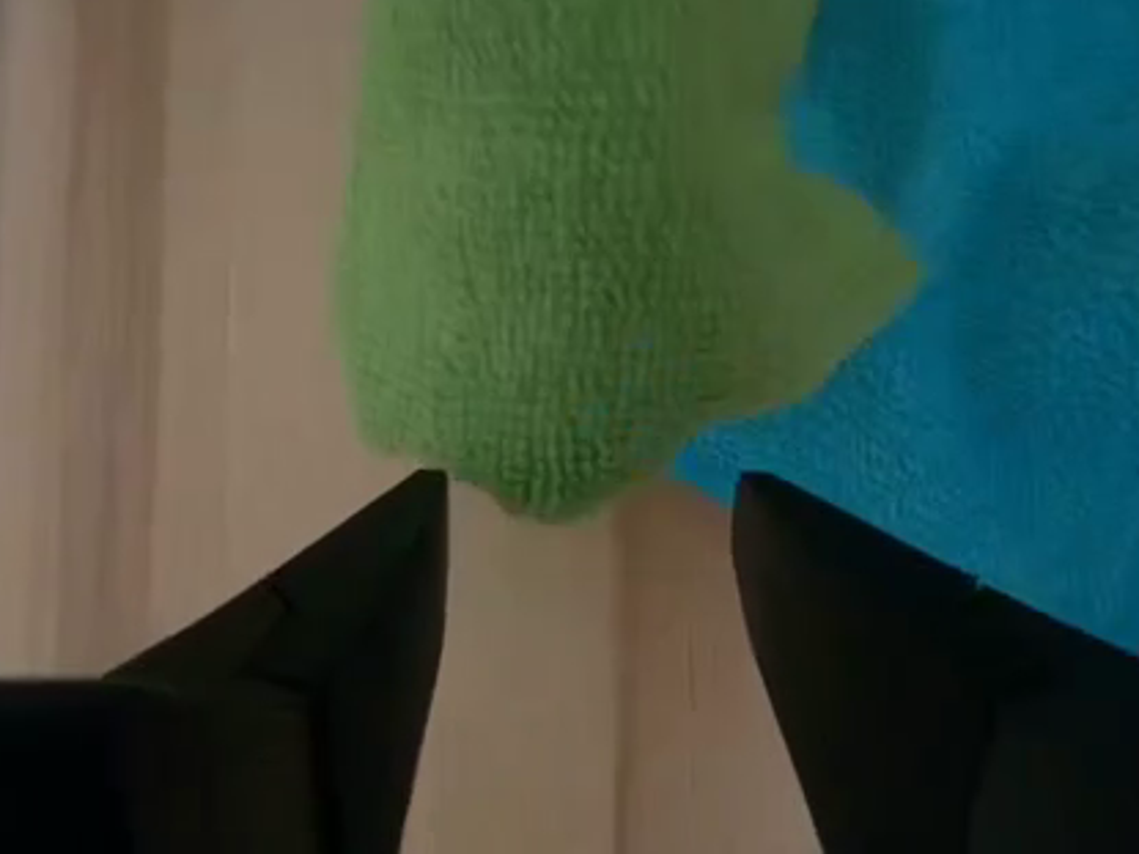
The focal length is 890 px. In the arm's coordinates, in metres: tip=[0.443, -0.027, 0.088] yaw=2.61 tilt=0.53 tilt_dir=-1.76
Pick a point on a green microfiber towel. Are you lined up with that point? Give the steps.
Green microfiber towel: at (616, 286)
Where the gripper would land: (610, 522)
Error right in the picture ≈ 0.003 m
Error up in the picture ≈ 0.025 m
Picture right, in the arm's axes = (cos(yaw), sin(yaw)) = (cos(2.61), sin(2.61)) = (-0.862, 0.507)
Picture up, in the arm's axes = (-sin(yaw), cos(yaw)) = (-0.507, -0.862)
Move = error right * picture right + error up * picture up = 0.003 * (-0.862, 0.507) + 0.025 * (-0.507, -0.862) = (-0.015, -0.020) m
Goal = tip + move = (0.443, -0.027) + (-0.015, -0.020) = (0.428, -0.047) m
Distance to move = sqrt((-0.015)^2 + (-0.020)^2) = 0.025 m
Lined up (within 0.02 m)? 0.025 >= 0.02, so no
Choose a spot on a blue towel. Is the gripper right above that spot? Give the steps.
Blue towel: at (1099, 97)
Where the gripper would land: (610, 522)
Error right in the picture ≈ 0.084 m
Error up in the picture ≈ 0.075 m
Picture right, in the arm's axes = (cos(yaw), sin(yaw)) = (cos(2.61), sin(2.61)) = (-0.862, 0.507)
Picture up, in the arm's axes = (-sin(yaw), cos(yaw)) = (-0.507, -0.862)
Move = error right * picture right + error up * picture up = 0.084 * (-0.862, 0.507) + 0.075 * (-0.507, -0.862) = (-0.110, -0.022) m
Goal = tip + move = (0.443, -0.027) + (-0.110, -0.022) = (0.333, -0.049) m
Distance to move = sqrt((-0.110)^2 + (-0.022)^2) = 0.112 m
Lined up (within 0.02 m)? 0.112 >= 0.02, so no
